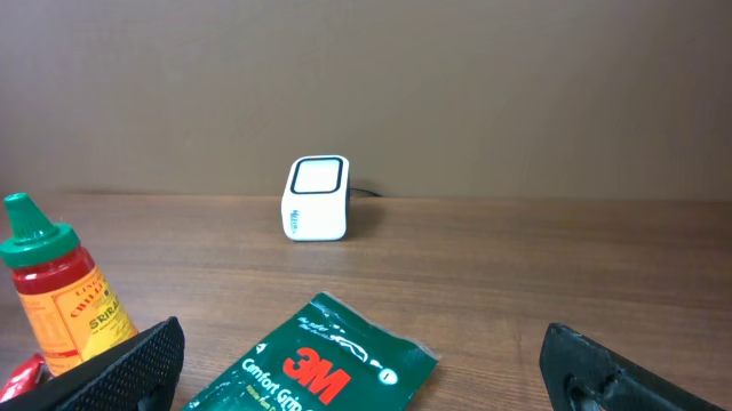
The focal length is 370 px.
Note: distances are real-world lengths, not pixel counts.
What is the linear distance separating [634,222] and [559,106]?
0.628ft

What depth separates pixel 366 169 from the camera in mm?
635

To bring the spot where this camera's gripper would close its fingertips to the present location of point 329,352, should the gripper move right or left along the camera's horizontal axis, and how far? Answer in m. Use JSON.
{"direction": "left", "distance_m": 0.027}

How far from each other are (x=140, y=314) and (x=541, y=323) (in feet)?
1.365

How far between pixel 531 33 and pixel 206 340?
0.546m

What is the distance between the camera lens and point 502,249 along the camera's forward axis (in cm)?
47.1

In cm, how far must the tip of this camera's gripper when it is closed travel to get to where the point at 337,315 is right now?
27.1

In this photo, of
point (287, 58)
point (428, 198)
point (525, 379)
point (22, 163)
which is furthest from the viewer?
point (22, 163)

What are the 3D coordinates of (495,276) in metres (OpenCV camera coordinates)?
(0.151, 0.083, 0.420)

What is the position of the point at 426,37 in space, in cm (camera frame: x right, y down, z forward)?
(9.0, -23.8, 52.6)

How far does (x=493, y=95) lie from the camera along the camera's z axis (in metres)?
0.544

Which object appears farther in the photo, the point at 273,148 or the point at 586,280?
the point at 273,148

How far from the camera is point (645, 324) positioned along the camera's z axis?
0.339 metres

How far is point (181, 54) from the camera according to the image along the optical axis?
60.4 centimetres

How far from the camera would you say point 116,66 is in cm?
63.6

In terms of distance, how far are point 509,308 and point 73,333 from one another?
0.367 m

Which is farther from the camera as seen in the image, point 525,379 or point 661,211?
point 661,211

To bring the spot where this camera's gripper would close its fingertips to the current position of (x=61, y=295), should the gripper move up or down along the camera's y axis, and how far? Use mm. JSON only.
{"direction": "down", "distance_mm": 26}

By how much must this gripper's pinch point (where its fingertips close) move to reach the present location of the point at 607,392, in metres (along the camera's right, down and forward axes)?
(0.047, 0.001, -0.025)

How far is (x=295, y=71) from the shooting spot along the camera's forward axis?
58.2 cm

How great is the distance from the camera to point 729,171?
1.737 feet

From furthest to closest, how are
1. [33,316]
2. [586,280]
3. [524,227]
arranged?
[524,227], [586,280], [33,316]

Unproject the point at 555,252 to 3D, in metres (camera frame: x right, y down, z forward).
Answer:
(0.237, 0.060, 0.455)

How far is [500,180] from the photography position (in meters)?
0.599

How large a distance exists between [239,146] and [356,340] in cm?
45.5

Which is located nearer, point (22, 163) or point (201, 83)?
point (201, 83)

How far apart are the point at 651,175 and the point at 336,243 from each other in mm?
481
